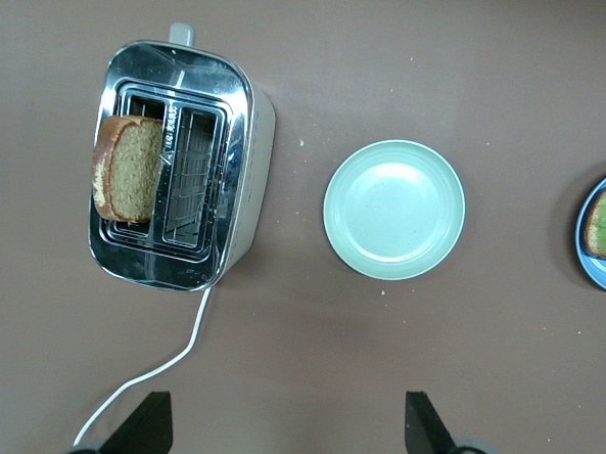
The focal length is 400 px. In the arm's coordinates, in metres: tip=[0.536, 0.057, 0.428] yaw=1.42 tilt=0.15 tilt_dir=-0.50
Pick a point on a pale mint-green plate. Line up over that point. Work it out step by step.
Pale mint-green plate: at (394, 209)
Going straight down, the gripper lands at: (322, 224)
Offset right in the picture ≈ 0.105 m
Offset up in the picture ≈ 0.022 m
Picture right, in the arm's axes = (cos(yaw), sin(yaw)) = (cos(1.42), sin(1.42)) = (0.150, 0.989)
Picture up, in the arm's axes = (-sin(yaw), cos(yaw)) = (-0.989, 0.150)
Move = offset right * picture right + offset up * picture up = 0.105 * (0.150, 0.989) + 0.022 * (-0.989, 0.150) = (-0.006, 0.107) m
Target = tip + move = (0.536, 0.057) + (-0.006, 0.107) = (0.530, 0.164) m
Length of the move = sqrt((-0.006)^2 + 0.107^2) = 0.107 m
Lined up before moving (within 0.02 m)? 0.107 >= 0.02, so no
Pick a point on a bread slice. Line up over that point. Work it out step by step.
Bread slice: at (129, 143)
Going straight down, the gripper lands at: (322, 224)
Offset right in the picture ≈ -0.174 m
Offset up in the picture ≈ 0.114 m
Picture right, in the arm's axes = (cos(yaw), sin(yaw)) = (cos(1.42), sin(1.42)) = (0.150, 0.989)
Picture up, in the arm's axes = (-sin(yaw), cos(yaw)) = (-0.989, 0.150)
Move = offset right * picture right + offset up * picture up = -0.174 * (0.150, 0.989) + 0.114 * (-0.989, 0.150) = (-0.139, -0.155) m
Target = tip + move = (0.536, 0.057) + (-0.139, -0.155) = (0.397, -0.098) m
Length of the move = sqrt((-0.139)^2 + (-0.155)^2) = 0.208 m
Lined up before moving (within 0.02 m)? 0.208 >= 0.02, so no
